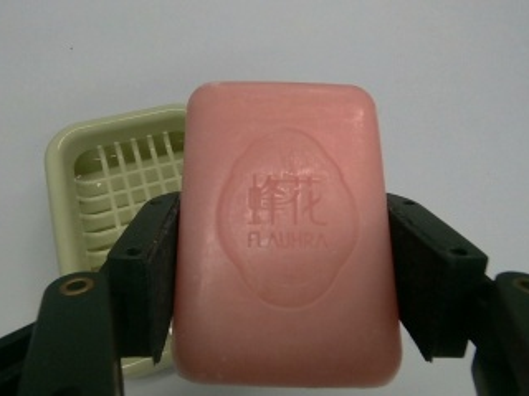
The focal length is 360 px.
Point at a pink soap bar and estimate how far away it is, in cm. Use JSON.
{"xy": [286, 309], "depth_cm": 7.8}
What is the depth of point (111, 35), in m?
0.25
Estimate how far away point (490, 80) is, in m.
0.27
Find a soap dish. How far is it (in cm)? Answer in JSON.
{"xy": [114, 155], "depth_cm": 19.0}
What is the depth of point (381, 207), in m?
0.09
